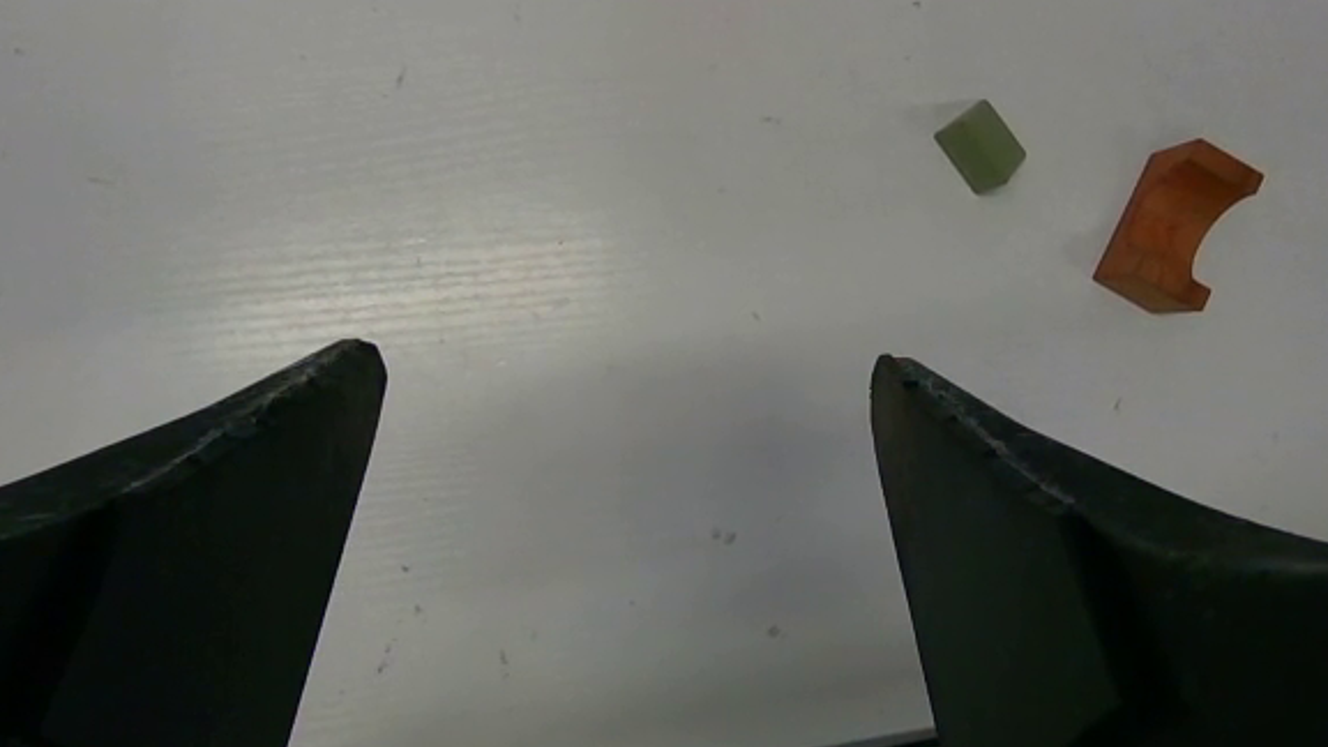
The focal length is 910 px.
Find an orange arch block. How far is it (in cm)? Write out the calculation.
Location: (1193, 180)
Endpoints: (1141, 305), (1217, 149)
Span in the image = √((1217 - 1141)² + (305 - 149)²) = 174 px
True span ≈ 6.5 cm
Depth = focal length · true span / span in the image = 910 · 6.5 / 174 = 34.0 cm
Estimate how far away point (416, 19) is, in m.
0.345
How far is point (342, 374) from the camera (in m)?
0.135
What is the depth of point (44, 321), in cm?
32.4
